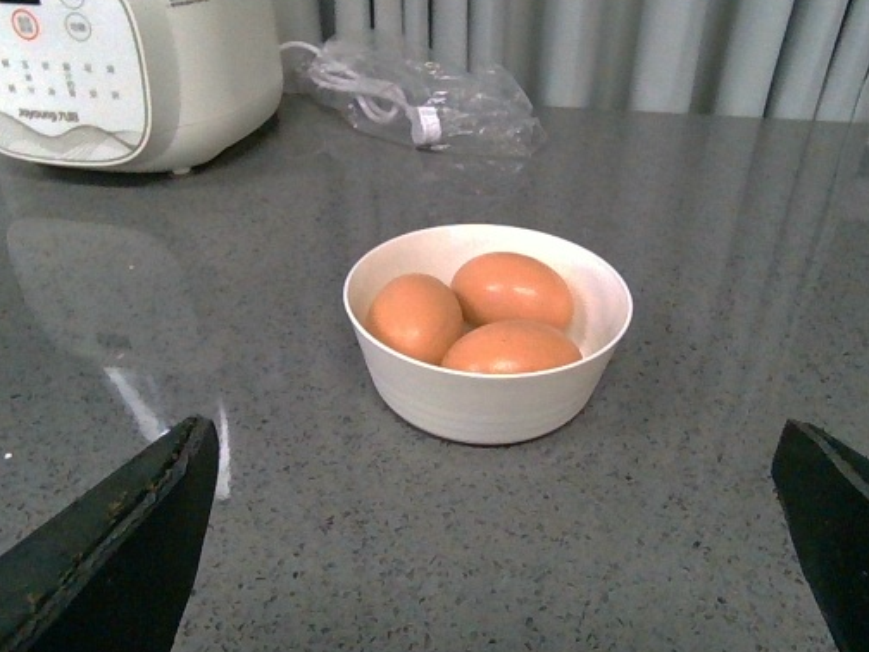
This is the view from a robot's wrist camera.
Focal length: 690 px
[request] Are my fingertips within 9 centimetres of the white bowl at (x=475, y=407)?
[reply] nope
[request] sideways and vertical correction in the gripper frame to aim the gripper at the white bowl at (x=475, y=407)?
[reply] right by 0.9 centimetres, down by 9.5 centimetres
